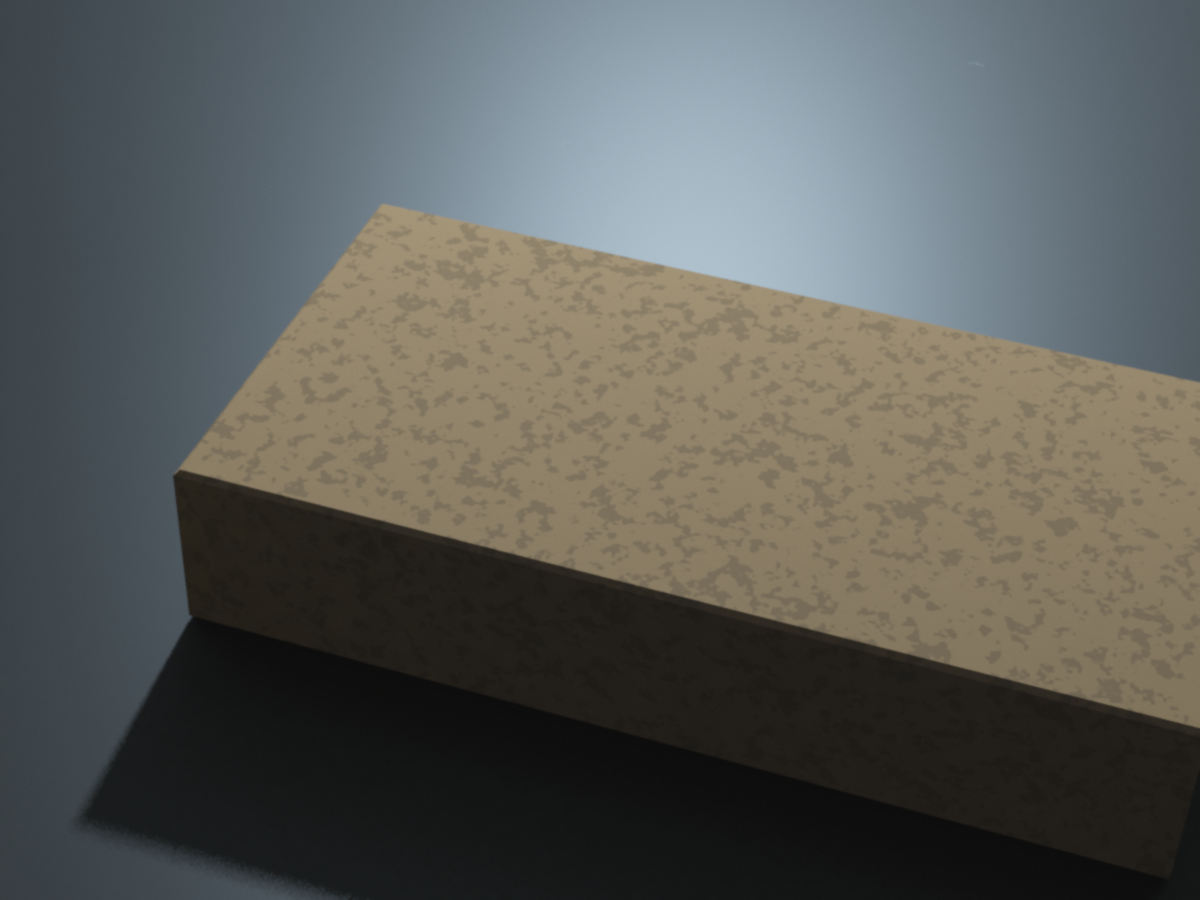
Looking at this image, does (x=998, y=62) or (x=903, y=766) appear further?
(x=998, y=62)

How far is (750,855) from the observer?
0.322m

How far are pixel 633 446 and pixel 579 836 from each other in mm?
58

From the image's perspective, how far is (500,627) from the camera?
33.4 centimetres

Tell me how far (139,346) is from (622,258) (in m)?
0.088

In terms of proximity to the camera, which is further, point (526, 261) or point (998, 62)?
point (998, 62)

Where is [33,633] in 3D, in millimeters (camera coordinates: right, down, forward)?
(-84, 27, 352)

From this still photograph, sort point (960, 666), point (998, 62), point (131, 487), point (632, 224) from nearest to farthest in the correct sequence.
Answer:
point (960, 666) < point (131, 487) < point (632, 224) < point (998, 62)

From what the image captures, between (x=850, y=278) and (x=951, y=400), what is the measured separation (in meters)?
0.078

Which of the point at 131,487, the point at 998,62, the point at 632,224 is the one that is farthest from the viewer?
the point at 998,62

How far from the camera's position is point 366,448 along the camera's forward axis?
342 mm

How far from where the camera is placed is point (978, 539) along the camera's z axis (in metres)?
0.330

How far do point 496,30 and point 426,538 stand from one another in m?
0.195

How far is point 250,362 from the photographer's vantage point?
1.329 ft

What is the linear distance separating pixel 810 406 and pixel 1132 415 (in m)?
0.048

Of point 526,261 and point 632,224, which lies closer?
point 526,261

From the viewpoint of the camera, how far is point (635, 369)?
358 millimetres

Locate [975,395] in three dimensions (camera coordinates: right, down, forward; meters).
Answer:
(0.057, -0.008, 0.356)

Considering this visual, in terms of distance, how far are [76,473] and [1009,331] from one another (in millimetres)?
163

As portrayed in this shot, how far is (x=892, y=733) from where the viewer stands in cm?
32.1

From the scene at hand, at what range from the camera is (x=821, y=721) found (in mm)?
324

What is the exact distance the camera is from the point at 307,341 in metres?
0.362

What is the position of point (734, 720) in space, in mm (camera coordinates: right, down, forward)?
(19, 38, 330)
